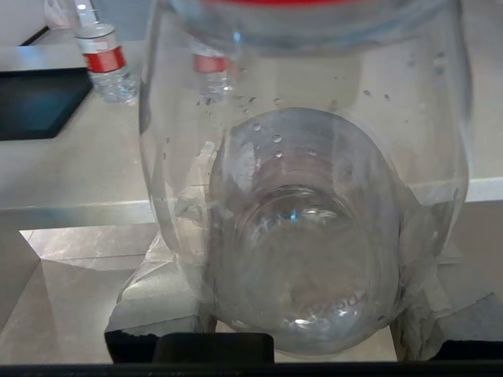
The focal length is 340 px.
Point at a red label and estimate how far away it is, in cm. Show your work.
Position in the image: (105, 62)
Endpoints: (86, 64), (123, 56)
Apparent span = sqrt((123 - 86)**2 + (64 - 56)**2) = 38 px
Physical span ~ 5.9 cm
Depth = focal length * physical span / apparent span = 340 * 5.9 / 38 = 52.8 cm
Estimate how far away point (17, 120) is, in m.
0.56
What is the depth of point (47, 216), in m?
0.42
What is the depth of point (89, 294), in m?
1.27
